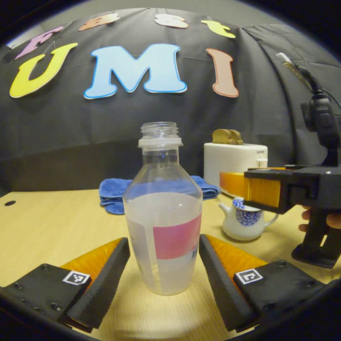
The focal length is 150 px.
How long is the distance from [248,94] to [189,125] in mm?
340

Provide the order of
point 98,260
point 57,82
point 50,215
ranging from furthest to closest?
point 57,82 → point 50,215 → point 98,260

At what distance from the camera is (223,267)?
0.261 feet

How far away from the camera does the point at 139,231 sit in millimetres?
98

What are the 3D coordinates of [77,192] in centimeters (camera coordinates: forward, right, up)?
(47.0, -33.9, -9.0)

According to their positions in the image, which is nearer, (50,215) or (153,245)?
(153,245)

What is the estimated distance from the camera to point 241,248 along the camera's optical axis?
0.217 metres

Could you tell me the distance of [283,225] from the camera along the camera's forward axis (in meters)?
0.251

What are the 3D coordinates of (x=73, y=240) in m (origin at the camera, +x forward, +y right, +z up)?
(0.225, -0.192, -0.158)

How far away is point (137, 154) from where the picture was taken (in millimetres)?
491

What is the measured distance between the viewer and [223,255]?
0.098 meters

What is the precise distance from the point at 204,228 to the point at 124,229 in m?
0.168

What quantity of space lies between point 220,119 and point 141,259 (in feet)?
1.898

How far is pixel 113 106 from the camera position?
1.444ft

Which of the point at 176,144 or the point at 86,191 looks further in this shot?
the point at 86,191

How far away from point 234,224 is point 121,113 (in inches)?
18.67

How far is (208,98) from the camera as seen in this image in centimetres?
51.1
